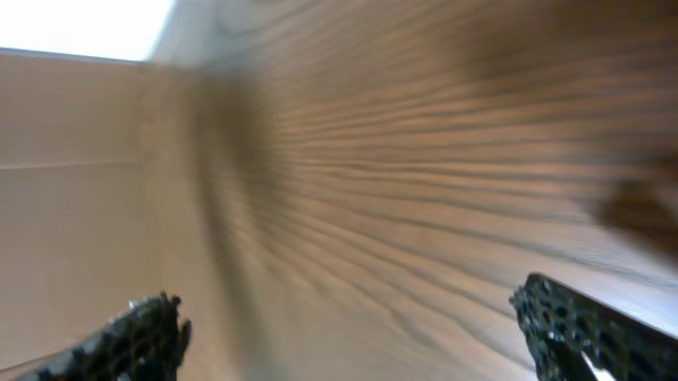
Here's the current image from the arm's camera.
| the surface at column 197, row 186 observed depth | 0.492 m |
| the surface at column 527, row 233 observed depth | 0.126 m |
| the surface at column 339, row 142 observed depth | 0.212 m |
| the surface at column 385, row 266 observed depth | 0.190 m |
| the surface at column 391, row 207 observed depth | 0.181 m |
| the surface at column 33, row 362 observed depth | 0.669 m |
